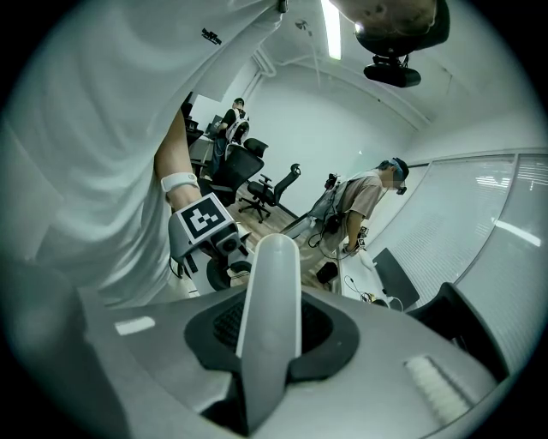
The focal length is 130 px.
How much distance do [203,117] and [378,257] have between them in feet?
12.531

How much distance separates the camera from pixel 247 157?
4.397ft

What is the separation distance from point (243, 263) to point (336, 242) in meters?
1.002

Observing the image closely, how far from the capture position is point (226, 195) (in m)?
1.285

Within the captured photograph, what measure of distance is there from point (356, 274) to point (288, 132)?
2.989m

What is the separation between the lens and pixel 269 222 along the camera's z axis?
244.4 cm

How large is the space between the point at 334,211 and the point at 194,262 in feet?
3.188

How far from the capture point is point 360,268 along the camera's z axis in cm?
98.7

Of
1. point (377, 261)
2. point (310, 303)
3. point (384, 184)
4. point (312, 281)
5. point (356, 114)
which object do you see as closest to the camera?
point (310, 303)

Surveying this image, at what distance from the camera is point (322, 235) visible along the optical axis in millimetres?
1017

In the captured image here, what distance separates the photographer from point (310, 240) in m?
1.097

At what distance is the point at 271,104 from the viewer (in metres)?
2.486

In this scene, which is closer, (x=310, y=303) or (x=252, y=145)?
(x=310, y=303)

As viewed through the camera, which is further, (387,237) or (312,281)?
(312,281)

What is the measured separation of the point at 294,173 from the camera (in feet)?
6.903

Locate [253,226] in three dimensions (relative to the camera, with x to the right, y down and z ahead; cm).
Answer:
(-32.6, 11.0, 206.7)

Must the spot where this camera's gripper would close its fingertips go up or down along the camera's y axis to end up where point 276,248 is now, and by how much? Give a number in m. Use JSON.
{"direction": "up", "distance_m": 0.028}

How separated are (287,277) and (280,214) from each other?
9.525 feet

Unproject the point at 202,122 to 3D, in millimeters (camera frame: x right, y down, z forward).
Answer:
(-1474, -2041, 2119)

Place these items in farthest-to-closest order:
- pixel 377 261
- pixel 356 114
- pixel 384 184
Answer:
1. pixel 356 114
2. pixel 377 261
3. pixel 384 184

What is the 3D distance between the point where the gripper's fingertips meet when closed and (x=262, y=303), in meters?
0.023

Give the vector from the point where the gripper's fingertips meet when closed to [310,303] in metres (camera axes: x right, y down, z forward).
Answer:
(0.032, 0.002, -0.031)

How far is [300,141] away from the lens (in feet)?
8.467

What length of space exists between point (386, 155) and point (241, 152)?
2891 millimetres

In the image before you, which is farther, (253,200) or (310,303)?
(253,200)

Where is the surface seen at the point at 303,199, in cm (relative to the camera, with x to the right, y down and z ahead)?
(71.5, -48.7, 298.0)

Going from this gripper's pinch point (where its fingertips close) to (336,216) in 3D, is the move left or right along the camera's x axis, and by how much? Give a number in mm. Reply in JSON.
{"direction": "right", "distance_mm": 481}
